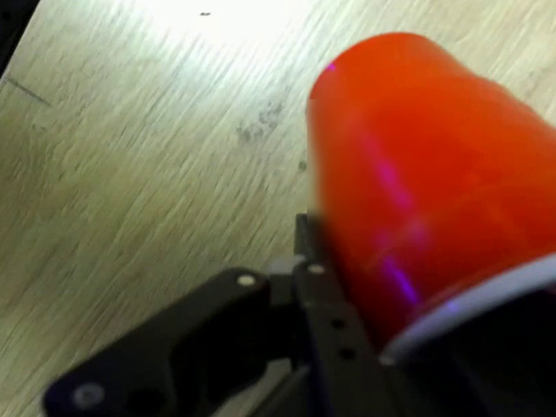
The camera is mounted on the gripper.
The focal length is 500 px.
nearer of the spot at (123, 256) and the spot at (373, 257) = the spot at (373, 257)
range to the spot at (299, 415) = 0.084 meters
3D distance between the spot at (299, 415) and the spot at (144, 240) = 0.168 meters
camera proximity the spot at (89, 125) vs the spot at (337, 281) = the spot at (337, 281)
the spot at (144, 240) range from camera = 0.236 meters
